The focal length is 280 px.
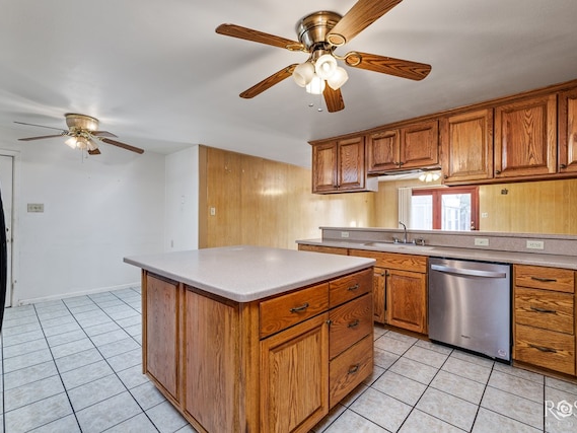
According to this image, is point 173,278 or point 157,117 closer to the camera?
point 173,278

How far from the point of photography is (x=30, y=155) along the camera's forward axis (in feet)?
11.6

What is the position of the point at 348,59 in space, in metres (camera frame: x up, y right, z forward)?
(0.82, 0.31, 1.44)

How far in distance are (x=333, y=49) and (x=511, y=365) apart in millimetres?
2691

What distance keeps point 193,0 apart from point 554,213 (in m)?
6.60

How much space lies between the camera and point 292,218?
5649mm

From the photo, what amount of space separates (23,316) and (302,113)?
3.88 meters

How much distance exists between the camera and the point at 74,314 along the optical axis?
3241 mm

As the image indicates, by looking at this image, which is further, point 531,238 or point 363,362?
point 531,238

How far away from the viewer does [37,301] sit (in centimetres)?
359

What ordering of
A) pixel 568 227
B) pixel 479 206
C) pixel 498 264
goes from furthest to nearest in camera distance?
pixel 479 206, pixel 568 227, pixel 498 264

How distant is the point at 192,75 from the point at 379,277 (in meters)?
2.51

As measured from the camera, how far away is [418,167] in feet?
9.59

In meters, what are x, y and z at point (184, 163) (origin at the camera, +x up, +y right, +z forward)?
(0.83, -1.65, 4.34)

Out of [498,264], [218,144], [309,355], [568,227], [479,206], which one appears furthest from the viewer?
[479,206]

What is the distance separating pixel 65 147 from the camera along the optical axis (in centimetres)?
378

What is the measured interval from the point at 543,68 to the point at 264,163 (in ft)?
12.5

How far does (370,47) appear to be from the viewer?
1.71 meters

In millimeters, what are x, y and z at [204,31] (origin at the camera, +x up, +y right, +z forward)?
(1047, -478, 1560)

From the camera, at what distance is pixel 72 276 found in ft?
12.7

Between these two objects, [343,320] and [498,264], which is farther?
[498,264]

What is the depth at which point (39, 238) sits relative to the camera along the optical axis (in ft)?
11.8

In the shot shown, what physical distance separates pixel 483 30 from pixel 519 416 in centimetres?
224
